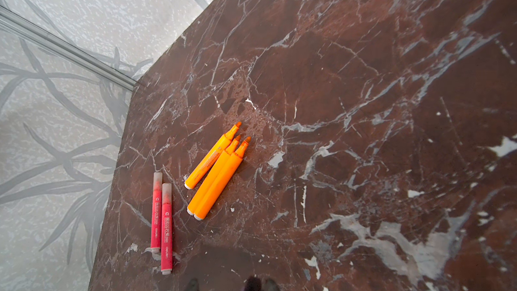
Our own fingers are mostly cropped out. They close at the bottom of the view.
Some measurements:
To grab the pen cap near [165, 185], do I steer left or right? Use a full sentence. To center on the pen cap near [165, 185], the arm must translate left.
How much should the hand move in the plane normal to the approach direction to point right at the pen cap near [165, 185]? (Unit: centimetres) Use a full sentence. It's 10.3 centimetres left and 11.4 centimetres down in the gripper's frame.
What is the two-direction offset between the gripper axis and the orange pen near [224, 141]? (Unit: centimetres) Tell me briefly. Shift 0.2 centimetres left and 2.1 centimetres down.
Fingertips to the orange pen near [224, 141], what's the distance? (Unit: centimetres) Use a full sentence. The straight-line distance between the gripper tips and the orange pen near [224, 141] is 21.5 centimetres.
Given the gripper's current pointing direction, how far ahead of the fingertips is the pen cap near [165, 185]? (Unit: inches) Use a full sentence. Along where the gripper points, the separation between its tips and the pen cap near [165, 185] is 10.3 inches.
